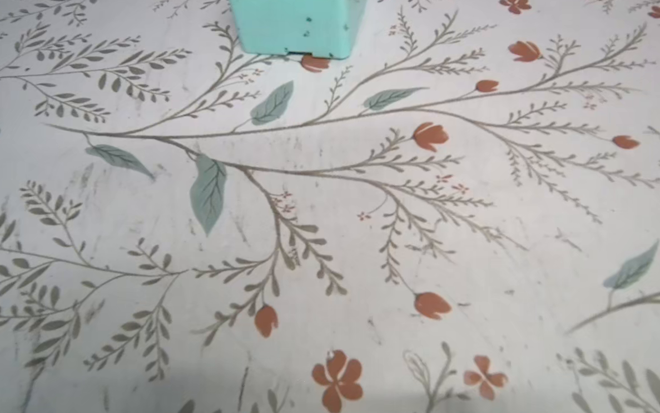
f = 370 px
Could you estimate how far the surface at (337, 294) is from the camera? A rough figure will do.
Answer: 13 cm
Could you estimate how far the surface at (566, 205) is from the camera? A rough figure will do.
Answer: 15 cm
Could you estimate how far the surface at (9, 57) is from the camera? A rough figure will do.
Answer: 22 cm
